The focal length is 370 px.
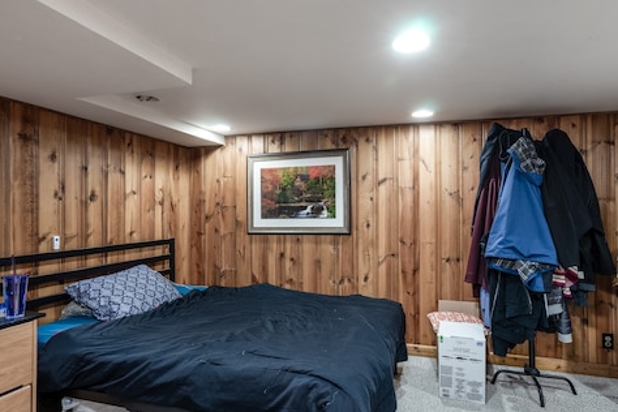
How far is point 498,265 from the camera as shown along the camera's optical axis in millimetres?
2585

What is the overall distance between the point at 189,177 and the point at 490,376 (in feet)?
11.8

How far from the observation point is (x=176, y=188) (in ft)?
13.6

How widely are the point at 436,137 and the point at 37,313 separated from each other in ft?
10.8

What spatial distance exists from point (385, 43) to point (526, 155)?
1.47 meters

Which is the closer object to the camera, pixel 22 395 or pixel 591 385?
pixel 22 395

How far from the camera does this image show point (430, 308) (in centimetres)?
353

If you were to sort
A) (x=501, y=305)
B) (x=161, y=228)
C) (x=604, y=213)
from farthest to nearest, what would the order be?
(x=161, y=228)
(x=604, y=213)
(x=501, y=305)

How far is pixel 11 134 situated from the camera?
2537mm

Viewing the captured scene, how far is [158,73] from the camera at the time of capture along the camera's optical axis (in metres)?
2.06

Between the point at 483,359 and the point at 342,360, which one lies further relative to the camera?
the point at 483,359

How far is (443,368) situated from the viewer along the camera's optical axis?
276 centimetres

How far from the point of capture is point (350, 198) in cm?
374

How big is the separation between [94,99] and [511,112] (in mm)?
3275

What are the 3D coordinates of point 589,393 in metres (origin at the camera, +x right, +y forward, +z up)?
(2.15, 2.82, -1.43)

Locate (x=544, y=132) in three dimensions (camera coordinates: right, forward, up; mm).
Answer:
(2086, 3242, 652)

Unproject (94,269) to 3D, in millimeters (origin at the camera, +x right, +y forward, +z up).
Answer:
(-1731, 3069, -511)

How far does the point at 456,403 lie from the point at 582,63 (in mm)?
2376

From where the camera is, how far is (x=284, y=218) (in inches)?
156

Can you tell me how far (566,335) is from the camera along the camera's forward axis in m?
2.85

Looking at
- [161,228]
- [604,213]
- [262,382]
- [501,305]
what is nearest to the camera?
[262,382]

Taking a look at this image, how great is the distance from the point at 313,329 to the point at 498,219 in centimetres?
152

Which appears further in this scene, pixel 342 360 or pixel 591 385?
pixel 591 385
